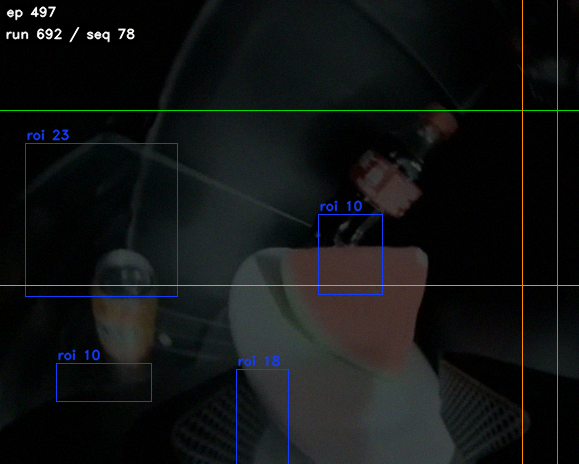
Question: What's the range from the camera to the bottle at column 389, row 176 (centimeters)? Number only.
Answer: 16.4

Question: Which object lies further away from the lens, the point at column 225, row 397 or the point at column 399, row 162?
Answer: point at column 399, row 162

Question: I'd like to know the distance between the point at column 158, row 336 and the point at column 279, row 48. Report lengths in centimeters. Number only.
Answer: 36.6

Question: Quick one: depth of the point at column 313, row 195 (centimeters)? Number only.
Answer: 26.7

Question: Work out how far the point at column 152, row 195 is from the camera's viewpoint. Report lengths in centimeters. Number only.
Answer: 25.0

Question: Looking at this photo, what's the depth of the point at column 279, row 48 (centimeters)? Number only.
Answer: 19.8

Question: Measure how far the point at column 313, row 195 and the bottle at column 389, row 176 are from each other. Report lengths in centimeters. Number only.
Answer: 11.3

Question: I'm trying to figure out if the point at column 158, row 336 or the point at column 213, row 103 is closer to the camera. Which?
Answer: point at column 213, row 103

